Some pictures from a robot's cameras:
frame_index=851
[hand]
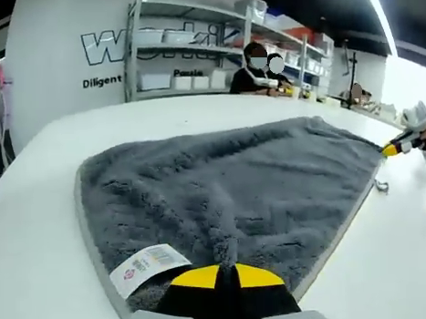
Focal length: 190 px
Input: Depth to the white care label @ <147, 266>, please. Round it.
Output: 11 cm.
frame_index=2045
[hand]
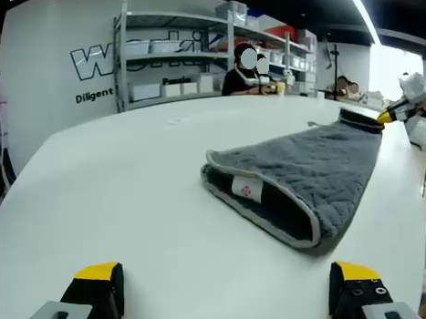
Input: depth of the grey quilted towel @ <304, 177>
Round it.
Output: 19 cm.
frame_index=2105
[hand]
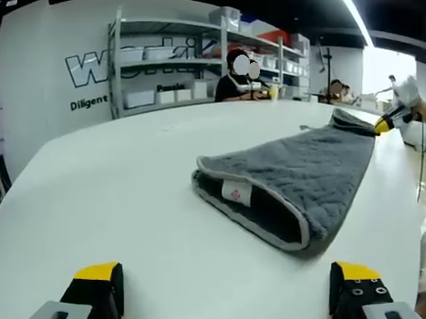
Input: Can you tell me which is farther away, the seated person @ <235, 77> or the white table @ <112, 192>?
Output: The seated person.
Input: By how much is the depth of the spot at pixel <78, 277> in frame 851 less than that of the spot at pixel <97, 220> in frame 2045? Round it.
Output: 7 cm.
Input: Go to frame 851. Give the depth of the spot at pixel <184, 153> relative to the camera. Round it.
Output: 25 cm.
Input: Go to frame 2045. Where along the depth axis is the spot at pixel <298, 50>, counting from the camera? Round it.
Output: 369 cm.
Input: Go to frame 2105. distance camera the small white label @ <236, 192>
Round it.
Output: 17 cm.
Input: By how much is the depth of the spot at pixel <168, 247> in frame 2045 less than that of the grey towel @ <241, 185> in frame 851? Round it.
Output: 8 cm.
